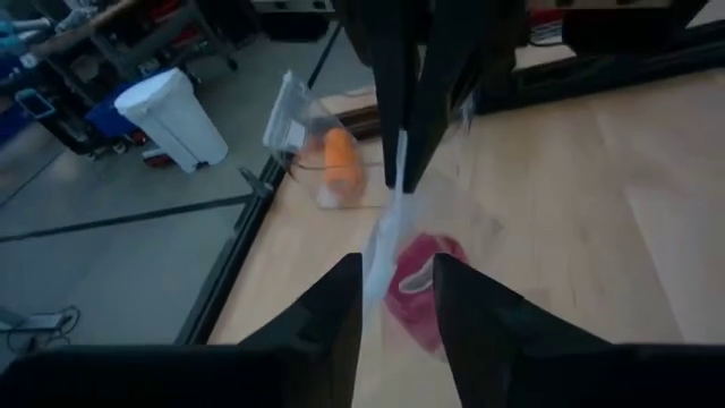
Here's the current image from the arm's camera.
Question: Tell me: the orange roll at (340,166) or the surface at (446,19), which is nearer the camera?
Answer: the surface at (446,19)

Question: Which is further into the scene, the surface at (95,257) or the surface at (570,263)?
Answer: the surface at (95,257)

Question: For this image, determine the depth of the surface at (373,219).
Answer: around 0.48 m

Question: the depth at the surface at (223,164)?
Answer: around 2.48 m

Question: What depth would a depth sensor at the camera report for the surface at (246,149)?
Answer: around 2.52 m

